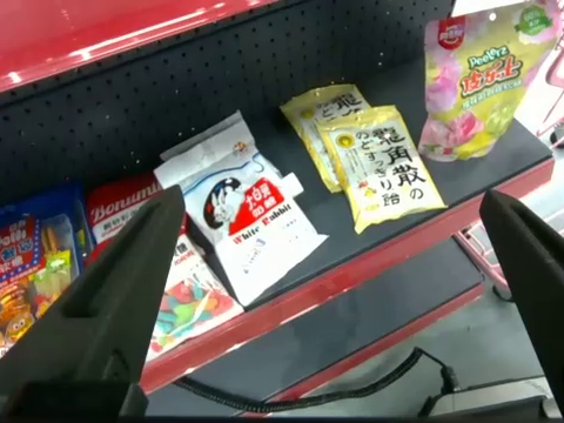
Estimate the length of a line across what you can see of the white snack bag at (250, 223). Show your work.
Physical size ≈ 20.9 cm
Edge pixels: (195, 146), (284, 272)
Size in pixels = √((284 - 195)² + (272 - 146)²) = 154 px
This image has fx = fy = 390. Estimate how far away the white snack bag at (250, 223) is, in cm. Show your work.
Distance = focal length · physical size / size in pixels = 390 · 20.9 / 154 = 52.9 cm
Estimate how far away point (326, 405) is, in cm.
86.3
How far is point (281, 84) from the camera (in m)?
0.601
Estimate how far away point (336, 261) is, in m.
0.505
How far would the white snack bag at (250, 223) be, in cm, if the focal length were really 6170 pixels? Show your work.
Distance = focal length · physical size / size in pixels = 6170 · 20.9 / 154 = 837.4 cm
